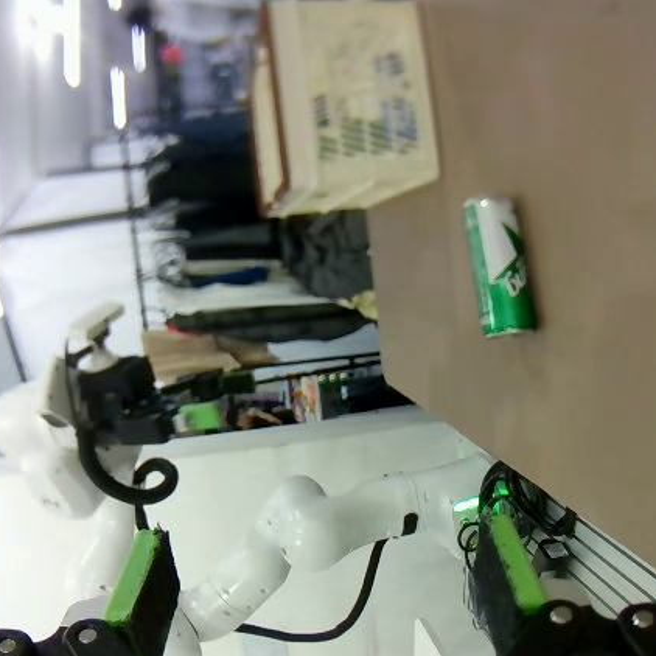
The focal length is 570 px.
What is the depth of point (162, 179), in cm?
179.3
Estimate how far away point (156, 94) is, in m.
2.396
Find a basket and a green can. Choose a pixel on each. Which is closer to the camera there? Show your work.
Basket: pixel (345, 106), depth ≈ 64.1 cm
Green can: pixel (501, 265), depth ≈ 49.0 cm
Comparison: 49.0 < 64.1
Answer: green can
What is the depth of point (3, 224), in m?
2.152
